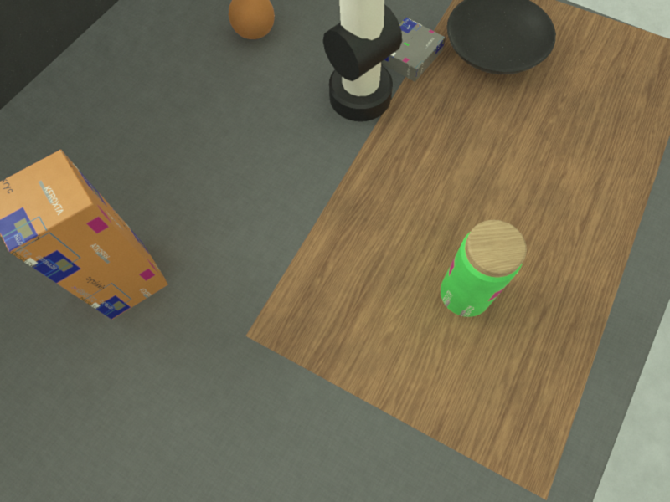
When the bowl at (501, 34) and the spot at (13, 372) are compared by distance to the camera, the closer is the spot at (13, 372).
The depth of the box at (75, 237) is 455 millimetres.
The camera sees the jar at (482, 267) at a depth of 471 millimetres.
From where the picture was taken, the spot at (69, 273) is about 488 millimetres away.
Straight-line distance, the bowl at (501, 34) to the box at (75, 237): 657 millimetres.
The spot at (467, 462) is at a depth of 536 millimetres.
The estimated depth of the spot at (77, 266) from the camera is 488 millimetres.
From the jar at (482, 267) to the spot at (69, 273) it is 393 millimetres.
